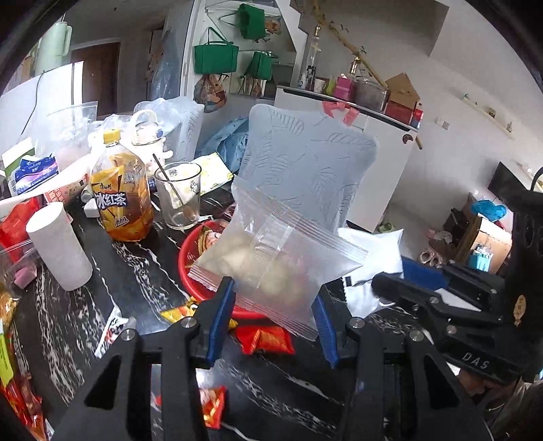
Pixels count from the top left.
Prompt: The red snack pack at [268, 341] vs the iced tea bottle at [120, 196], which is nearer the lens?
Response: red snack pack

Prompt: Next: the spoon at [189, 211] or the spot at pixel [184, 88], which is closer to the camera?
Response: spoon at [189, 211]

Prompt: If I'm looking through this camera, how far away is the spot at pixel [419, 225]? [cm] Number only.
Response: 205.7

Prompt: If you stretched a string from the spoon at [189, 211] straight to the spot at pixel [184, 88], how long would it be? [cm] Number only.
Response: 178.0

Prompt: Estimate depth: the spot at pixel [202, 179]. [cm] Number only.
Response: 45.6

Prompt: Now find how far the iced tea bottle at [120, 196] is from the red snack pack at [268, 341]. [cm] Number only.
Response: 29.2

Prompt: Do you think the spot at pixel [170, 209] or the spot at pixel [202, 125] is closer to the camera?
Response: spot at pixel [170, 209]

